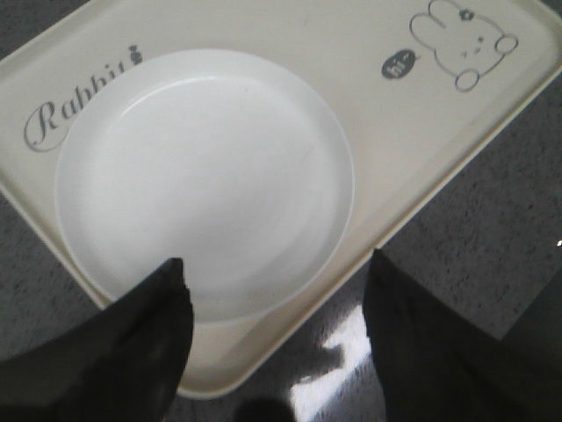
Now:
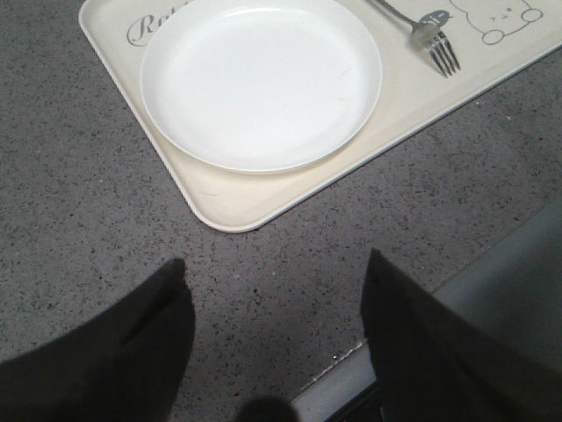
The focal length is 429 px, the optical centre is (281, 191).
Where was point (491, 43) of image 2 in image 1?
[466, 89]
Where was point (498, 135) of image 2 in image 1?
[486, 209]
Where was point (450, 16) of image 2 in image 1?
[417, 57]
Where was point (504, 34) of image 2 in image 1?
[479, 75]
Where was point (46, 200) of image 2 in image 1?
out of view
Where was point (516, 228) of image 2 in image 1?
[518, 323]
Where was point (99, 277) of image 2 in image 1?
out of view
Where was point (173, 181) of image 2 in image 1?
hidden
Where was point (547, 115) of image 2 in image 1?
[534, 175]
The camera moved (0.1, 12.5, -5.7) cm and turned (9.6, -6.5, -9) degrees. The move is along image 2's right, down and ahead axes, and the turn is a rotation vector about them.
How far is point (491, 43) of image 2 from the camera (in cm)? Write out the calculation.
Same point in image 1: (466, 89)
Lens distortion: small
With the camera's turn undone = (466, 89) rotated by (-9.6, 6.5, 9) degrees = (531, 194)
Shift in y = 194 - 43 = 151 px
Pixels from centre = 194 - 191 = 3 px
Depth = (focal length * move down - pixels from centre * move ahead) / shift = (429 * 12.5 - 3 * (-5.7)) / 151 = (5362.5 - (-17.1)) / 151 = 5379.6 / 151 = 35.6 cm
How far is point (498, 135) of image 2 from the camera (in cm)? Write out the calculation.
Same point in image 1: (486, 209)
Lens distortion: small
With the camera's turn undone = (486, 209) rotated by (-9.6, 6.5, 9) degrees = (545, 325)
Shift in y = 325 - 135 = 190 px
Pixels from centre = 325 - 191 = 134 px
Depth = (focal length * move down - pixels from centre * move ahead) / shift = (429 * 12.5 - 134 * (-5.7)) / 190 = (5362.5 - (-763.8)) / 190 = 6126.3 / 190 = 32.2 cm
